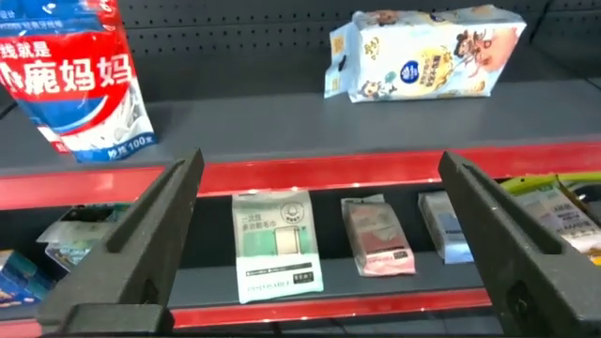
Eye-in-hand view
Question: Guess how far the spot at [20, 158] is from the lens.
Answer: The spot at [20, 158] sits about 38.0 cm away.

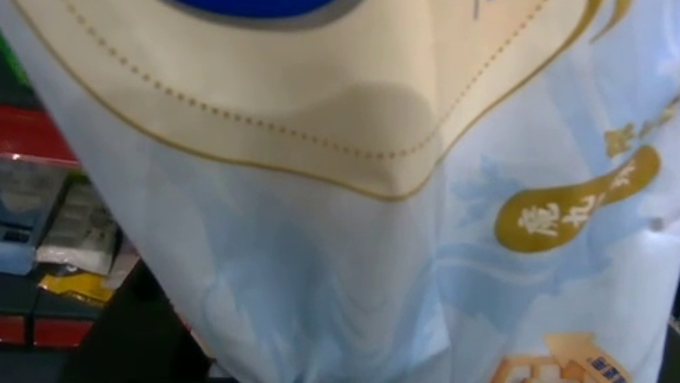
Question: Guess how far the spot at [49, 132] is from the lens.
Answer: The spot at [49, 132] sits about 33.6 cm away.

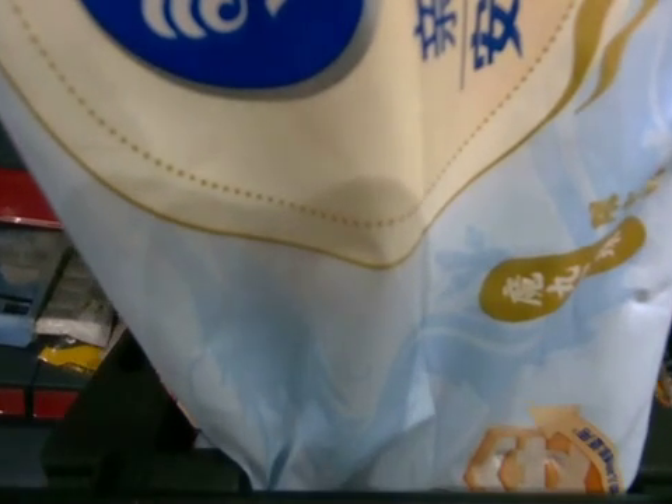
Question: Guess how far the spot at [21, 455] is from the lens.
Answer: The spot at [21, 455] sits about 88.0 cm away.

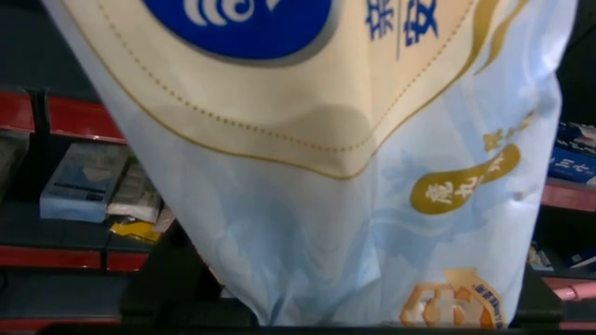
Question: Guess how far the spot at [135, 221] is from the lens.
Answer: The spot at [135, 221] sits about 66.9 cm away.

